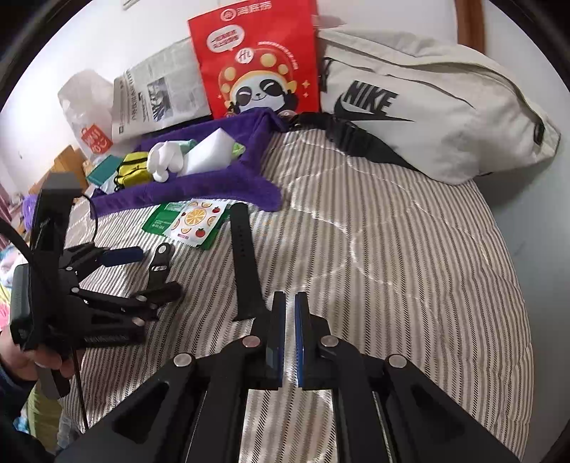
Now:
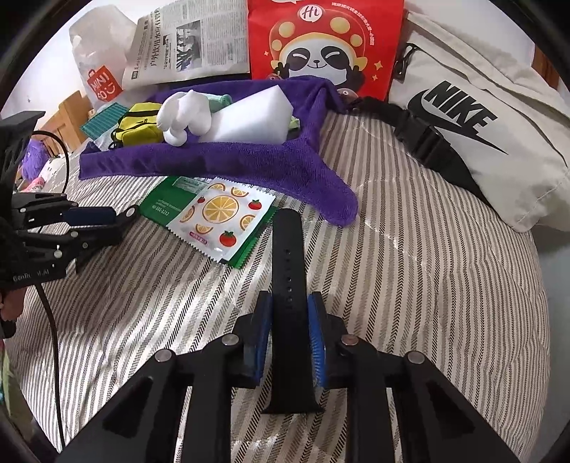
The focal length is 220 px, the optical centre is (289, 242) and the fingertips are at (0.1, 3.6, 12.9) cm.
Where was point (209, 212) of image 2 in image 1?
[188, 220]
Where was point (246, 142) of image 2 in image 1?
[205, 171]
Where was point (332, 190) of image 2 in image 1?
[262, 190]
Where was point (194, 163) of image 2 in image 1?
[175, 191]
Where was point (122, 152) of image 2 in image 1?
[125, 193]
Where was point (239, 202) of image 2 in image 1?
[207, 210]
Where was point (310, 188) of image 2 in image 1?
[249, 193]
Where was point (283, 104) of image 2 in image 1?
[224, 141]
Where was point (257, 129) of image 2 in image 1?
[209, 162]
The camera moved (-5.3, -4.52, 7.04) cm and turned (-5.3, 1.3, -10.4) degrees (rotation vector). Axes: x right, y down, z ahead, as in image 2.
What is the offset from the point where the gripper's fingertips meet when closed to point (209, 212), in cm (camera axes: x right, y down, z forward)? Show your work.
Same point in image 1: (188, 220)
Lens distortion: too large to triangulate
Depth ≈ 15.7 cm
Right of the camera ≈ -6.1 cm
Down from the camera ≈ -2.3 cm
From the fingertips = (right, down, depth) - fingertips = (-6.1, -2.3, 15.7) - (0.1, 3.6, 12.9) = (-6.2, -5.9, 2.8) cm
Would the fingertips close on that exact spot? no
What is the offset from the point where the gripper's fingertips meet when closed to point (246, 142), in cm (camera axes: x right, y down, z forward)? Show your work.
Same point in image 1: (205, 171)
Lens distortion: too large to triangulate
Depth ≈ 15.4 cm
Right of the camera ≈ -3.3 cm
Down from the camera ≈ -7.7 cm
From the fingertips = (right, down, depth) - fingertips = (-3.3, -7.7, 15.4) - (0.1, 3.6, 12.9) = (-3.4, -11.3, 2.5) cm
Would the fingertips close on that exact spot? no
